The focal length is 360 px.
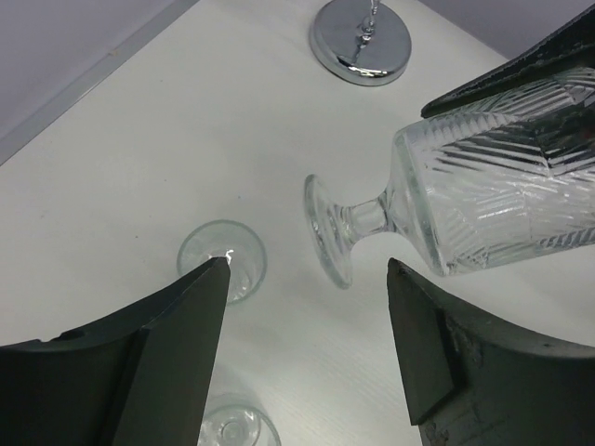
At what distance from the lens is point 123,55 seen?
454 mm

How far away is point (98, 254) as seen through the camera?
36.7cm

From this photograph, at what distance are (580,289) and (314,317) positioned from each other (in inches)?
13.85

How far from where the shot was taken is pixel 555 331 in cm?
43.5

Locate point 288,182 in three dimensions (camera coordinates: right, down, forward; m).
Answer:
(-0.016, -0.049, 0.432)

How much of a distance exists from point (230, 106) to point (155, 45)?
0.13 m

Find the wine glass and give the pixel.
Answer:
[483, 195]

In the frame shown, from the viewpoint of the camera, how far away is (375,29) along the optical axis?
1.683ft

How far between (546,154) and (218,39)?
46.6 cm

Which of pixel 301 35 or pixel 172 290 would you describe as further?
pixel 301 35

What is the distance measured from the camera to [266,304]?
382mm

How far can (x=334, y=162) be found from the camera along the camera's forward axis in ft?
1.49

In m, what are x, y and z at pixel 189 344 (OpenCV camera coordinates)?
(-0.032, 0.035, 0.103)

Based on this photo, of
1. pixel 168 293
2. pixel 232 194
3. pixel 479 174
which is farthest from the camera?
pixel 232 194

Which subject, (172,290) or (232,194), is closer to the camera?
(172,290)

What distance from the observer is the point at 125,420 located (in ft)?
0.23

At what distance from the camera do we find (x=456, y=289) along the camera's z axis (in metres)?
0.43

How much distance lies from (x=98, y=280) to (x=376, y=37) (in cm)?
46.9
